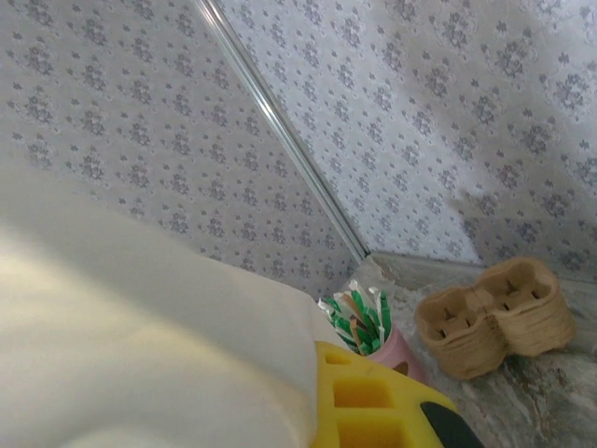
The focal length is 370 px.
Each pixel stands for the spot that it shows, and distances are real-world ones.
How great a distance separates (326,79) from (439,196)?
0.34m

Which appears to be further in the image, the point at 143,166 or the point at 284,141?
the point at 284,141

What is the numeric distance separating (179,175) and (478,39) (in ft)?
2.02

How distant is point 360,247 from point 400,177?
13.57 inches

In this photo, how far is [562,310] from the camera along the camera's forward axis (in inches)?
20.60

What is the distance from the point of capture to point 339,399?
0.232 feet

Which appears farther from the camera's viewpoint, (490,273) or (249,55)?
(249,55)

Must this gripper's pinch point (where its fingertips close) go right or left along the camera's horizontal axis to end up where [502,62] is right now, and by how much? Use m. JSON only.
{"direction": "right", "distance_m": 0.283}

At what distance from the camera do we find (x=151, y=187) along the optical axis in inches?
30.39

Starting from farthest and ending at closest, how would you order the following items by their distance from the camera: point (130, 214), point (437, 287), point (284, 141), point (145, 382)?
point (284, 141) > point (437, 287) > point (130, 214) > point (145, 382)

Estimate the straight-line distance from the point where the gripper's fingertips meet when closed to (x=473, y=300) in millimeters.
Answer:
565

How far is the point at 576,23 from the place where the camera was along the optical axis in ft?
1.40

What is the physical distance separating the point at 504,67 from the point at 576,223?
0.29 meters

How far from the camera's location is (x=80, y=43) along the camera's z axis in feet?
2.25

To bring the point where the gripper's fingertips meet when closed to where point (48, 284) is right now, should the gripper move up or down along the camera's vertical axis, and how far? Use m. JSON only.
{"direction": "up", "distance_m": 0.027}

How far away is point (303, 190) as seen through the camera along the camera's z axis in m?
1.00

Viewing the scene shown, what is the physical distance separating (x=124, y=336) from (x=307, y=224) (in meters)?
0.96

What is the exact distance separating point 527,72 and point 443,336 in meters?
0.42

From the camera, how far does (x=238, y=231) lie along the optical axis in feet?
2.93

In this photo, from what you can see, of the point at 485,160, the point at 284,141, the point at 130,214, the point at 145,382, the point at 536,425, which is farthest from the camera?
the point at 284,141

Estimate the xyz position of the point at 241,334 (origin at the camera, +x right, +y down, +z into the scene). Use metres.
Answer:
(-0.010, 0.020, 0.065)

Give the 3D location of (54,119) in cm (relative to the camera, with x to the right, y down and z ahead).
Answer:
(-45.5, -19.6, 66.9)

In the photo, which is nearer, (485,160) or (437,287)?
(485,160)

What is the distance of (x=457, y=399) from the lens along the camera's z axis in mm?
608

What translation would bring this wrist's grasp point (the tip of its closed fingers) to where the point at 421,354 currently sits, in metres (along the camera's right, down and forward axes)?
(0.238, 0.220, 0.622)

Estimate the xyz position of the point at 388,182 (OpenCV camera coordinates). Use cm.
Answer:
(20.4, -9.7, 83.9)

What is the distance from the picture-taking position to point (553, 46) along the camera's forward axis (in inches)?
17.90
